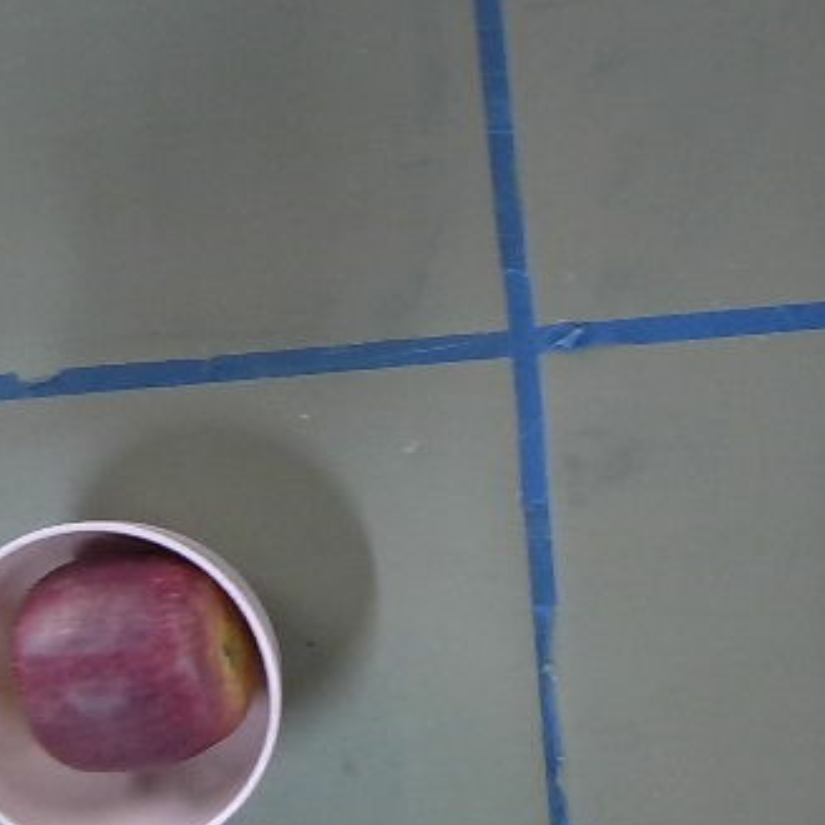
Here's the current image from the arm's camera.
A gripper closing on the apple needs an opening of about three inches.
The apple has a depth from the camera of fifteen inches.
